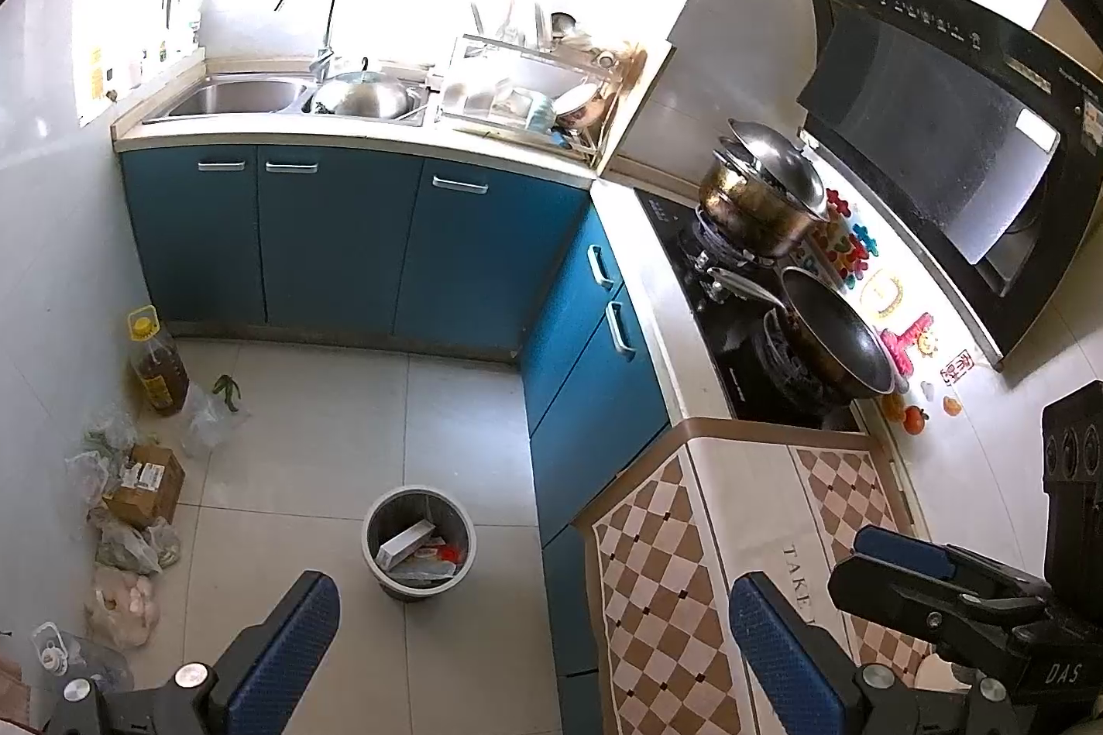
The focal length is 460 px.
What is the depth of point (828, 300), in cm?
83.2
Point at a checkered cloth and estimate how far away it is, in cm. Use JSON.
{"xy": [680, 726], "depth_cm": 54.3}
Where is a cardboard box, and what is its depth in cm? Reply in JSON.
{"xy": [146, 496], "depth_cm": 88.4}
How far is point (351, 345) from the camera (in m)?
1.482
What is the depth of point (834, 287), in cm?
97.6
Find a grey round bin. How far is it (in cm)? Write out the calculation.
Pixel: (404, 506)
Edge pixels: (392, 490), (443, 592)
Apparent size = √((443 − 392)² + (592 − 490)²) = 114 px
True size ≈ 26.0 cm
Distance from the camera = focal length × true size / apparent size = 460 × 26.0 / 114 = 104.9 cm
